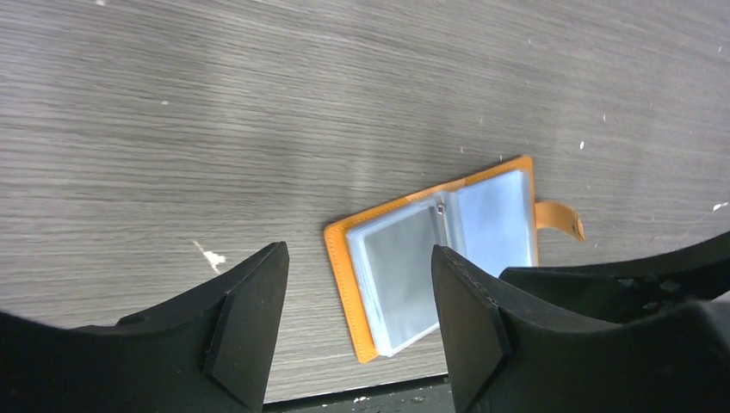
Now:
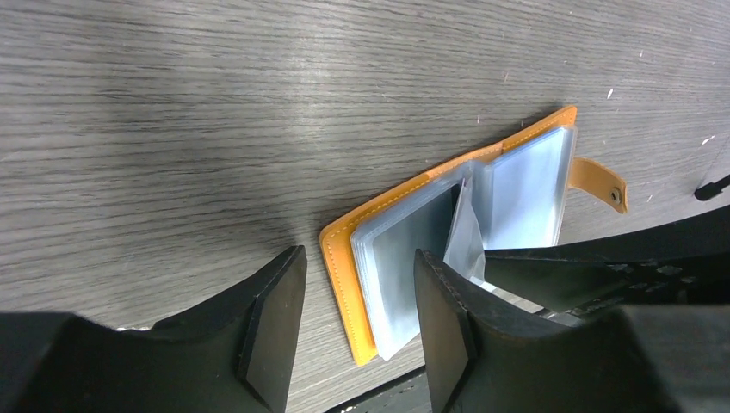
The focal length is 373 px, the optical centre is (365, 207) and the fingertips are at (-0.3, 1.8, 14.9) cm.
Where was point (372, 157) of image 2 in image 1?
[370, 171]
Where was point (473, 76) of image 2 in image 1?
[453, 117]
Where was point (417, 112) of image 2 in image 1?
[412, 137]
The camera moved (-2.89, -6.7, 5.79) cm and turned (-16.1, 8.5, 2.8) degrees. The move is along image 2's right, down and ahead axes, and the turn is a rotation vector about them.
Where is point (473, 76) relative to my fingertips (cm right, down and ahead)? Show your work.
Match in image 1: (453, 117)
Lens distortion: small
Without the rotation = (453, 117) rotated by (16.1, -8.5, -2.8) degrees = (395, -5)
Disparity in y = -5 − 76 = -81 px
Pixels from centre = -5 − 207 = -212 px
Depth = (focal length × move down − pixels from centre × move ahead) / disparity = (373 × (-6.7) − (-212) × 5.79) / (-81) = (-2499.1 − (-1227.48)) / (-81) = -1271.62 / (-81) = 15.7 cm
Right of the camera = (x − centre x) × depth / focal length = (473 − 365) × 15.7 / 373 = 4.5 cm
Down from the camera = (y − centre y) × depth / focal length = (76 − 207) × 15.7 / 373 = -5.5 cm
From the fingertips = (right, down, depth) − fingertips = (4.5, -5.5, 15.7) − (-0.3, 1.8, 14.9) = (4.8, -7.3, 0.8) cm
Between the fingers? no
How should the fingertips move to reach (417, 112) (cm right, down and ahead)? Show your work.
Match in image 1: (412, 137)
Lens distortion: small
Without the rotation = (412, 137) rotated by (16.1, -8.5, -2.8) degrees = (351, 19)
Disparity in y = 19 − 112 = -93 px
Pixels from centre = 19 − 207 = -188 px
Depth = (focal length × move down − pixels from centre × move ahead) / disparity = (373 × (-6.7) − (-188) × 5.79) / (-93) = (-2499.1 − (-1088.52)) / (-93) = -1410.58 / (-93) = 15.2 cm
Right of the camera = (x − centre x) × depth / focal length = (417 − 365) × 15.2 / 373 = 2.1 cm
Down from the camera = (y − centre y) × depth / focal length = (112 − 207) × 15.2 / 373 = -3.9 cm
From the fingertips = (right, down, depth) − fingertips = (2.1, -3.9, 15.2) − (-0.3, 1.8, 14.9) = (2.4, -5.7, 0.3) cm
Between the fingers? no
